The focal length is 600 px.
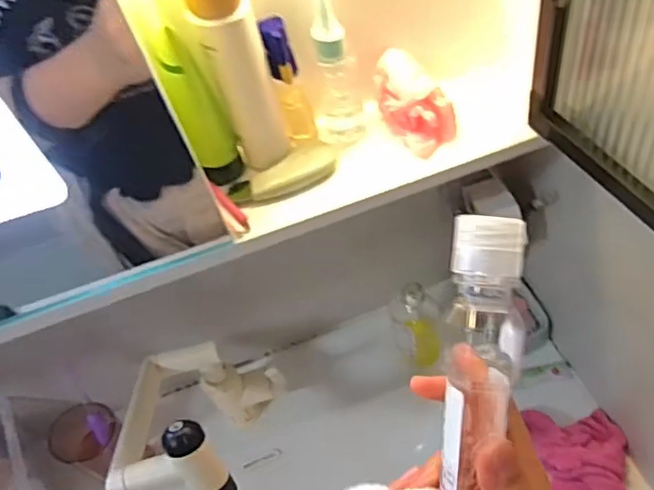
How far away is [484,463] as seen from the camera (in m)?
0.24

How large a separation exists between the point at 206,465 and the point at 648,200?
41.3 centimetres

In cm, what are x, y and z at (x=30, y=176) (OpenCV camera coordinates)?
(-16.9, -3.4, 41.0)

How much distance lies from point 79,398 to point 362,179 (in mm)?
396

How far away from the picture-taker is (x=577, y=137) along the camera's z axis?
1.600 ft

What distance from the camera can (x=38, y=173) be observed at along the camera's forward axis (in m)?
0.41

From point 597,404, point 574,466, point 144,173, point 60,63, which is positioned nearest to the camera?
point 574,466

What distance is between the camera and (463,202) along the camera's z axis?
717 mm

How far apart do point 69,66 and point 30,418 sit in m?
0.39

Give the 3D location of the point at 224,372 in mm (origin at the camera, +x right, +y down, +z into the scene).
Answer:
(-110, 147, 691)

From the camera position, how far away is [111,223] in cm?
96.0

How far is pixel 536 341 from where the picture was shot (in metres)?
0.76

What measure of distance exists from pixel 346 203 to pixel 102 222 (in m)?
0.55

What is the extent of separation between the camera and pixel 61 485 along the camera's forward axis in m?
0.73

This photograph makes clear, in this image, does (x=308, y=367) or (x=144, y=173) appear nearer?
(x=308, y=367)

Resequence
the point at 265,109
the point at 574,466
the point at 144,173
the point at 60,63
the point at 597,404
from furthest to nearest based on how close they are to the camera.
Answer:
the point at 144,173 > the point at 60,63 > the point at 597,404 > the point at 574,466 > the point at 265,109

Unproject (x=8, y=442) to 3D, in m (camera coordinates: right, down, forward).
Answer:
(-0.326, 0.214, 0.676)

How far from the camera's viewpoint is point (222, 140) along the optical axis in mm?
510

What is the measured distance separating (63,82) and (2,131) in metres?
0.40

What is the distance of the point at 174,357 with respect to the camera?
0.67 meters

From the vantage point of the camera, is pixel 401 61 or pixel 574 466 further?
pixel 574 466

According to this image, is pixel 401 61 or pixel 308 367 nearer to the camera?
pixel 401 61

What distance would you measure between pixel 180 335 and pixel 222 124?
0.38 m
